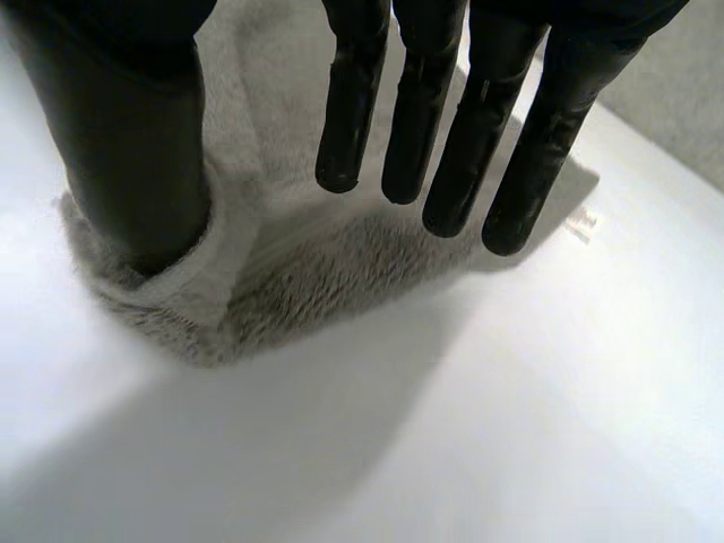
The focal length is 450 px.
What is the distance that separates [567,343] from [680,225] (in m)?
0.266

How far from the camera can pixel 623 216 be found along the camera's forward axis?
1.408 feet

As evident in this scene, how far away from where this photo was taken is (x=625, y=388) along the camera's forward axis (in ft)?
0.989

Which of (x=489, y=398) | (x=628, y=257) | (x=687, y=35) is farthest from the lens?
(x=687, y=35)

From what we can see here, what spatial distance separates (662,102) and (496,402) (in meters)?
0.530

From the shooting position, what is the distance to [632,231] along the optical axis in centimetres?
41.7

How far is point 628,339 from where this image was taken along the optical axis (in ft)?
1.083

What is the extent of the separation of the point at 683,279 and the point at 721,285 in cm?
5.3

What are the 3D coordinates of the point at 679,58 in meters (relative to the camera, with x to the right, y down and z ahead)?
(0.396, -0.258, 0.543)

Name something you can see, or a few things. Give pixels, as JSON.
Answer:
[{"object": "towel", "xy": [307, 284]}]

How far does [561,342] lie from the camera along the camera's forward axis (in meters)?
0.306

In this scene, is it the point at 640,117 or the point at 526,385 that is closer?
the point at 526,385

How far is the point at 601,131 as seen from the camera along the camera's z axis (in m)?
0.545

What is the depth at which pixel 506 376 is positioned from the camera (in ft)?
0.898

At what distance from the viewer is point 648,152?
56.0 cm

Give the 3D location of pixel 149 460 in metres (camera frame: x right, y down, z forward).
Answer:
(-0.089, 0.082, 0.188)

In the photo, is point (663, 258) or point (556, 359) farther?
point (663, 258)

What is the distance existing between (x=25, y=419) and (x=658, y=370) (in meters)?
0.385
